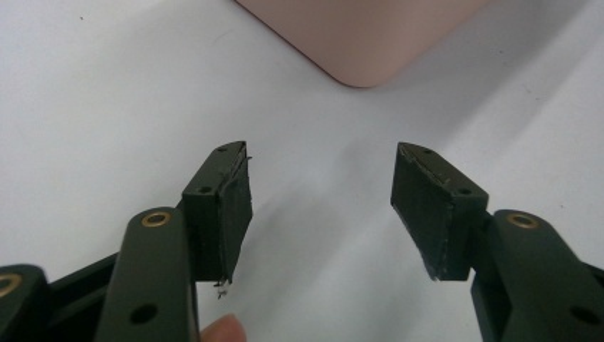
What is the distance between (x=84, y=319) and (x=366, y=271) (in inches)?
3.51

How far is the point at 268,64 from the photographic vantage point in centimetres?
16.5

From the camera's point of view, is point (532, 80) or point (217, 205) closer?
point (217, 205)

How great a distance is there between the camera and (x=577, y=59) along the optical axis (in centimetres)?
17.4

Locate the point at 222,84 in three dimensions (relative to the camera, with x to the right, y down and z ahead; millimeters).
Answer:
(-40, -44, 158)

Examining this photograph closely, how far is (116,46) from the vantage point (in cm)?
16.8

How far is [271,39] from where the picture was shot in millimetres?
173

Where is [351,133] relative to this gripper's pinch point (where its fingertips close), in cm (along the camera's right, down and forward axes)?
(1.8, -1.3, 3.9)

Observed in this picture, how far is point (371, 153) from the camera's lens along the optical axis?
142mm

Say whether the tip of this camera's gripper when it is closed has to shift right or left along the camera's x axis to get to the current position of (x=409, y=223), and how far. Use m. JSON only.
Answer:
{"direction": "right", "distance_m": 0.029}

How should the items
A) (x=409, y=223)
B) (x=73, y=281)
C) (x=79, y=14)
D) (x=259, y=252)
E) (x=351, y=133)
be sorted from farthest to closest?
(x=79, y=14) → (x=351, y=133) → (x=259, y=252) → (x=409, y=223) → (x=73, y=281)

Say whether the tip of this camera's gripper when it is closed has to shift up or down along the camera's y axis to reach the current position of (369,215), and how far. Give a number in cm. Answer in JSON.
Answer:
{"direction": "down", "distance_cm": 2.3}

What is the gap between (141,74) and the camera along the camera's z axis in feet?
0.523

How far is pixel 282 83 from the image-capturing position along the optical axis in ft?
0.523

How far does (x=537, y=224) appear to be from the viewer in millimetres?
69

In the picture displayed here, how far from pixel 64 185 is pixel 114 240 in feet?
0.117

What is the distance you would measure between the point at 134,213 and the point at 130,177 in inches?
0.67

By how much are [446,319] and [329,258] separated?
0.155 ft

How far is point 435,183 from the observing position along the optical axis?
0.081 meters

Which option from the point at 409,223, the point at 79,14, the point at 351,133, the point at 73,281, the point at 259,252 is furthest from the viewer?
the point at 79,14

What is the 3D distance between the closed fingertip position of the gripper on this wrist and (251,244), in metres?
0.044

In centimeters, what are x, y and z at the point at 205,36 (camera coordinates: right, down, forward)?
(-5.4, -7.6, 17.3)

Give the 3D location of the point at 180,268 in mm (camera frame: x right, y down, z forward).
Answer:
(-24, 19, 59)

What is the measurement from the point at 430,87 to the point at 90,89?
6.84 inches

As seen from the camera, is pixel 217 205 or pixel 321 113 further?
pixel 321 113

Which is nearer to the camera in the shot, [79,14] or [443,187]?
[443,187]

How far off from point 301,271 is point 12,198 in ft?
0.405
